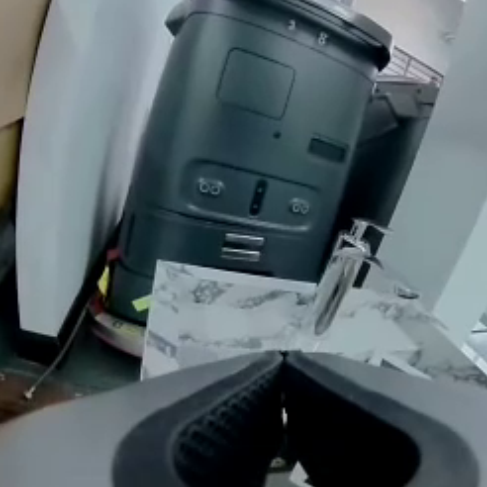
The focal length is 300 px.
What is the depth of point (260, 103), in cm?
64.0
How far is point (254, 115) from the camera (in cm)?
64.5
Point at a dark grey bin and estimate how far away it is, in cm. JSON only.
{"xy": [264, 141], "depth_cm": 67.0}
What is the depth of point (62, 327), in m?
0.631
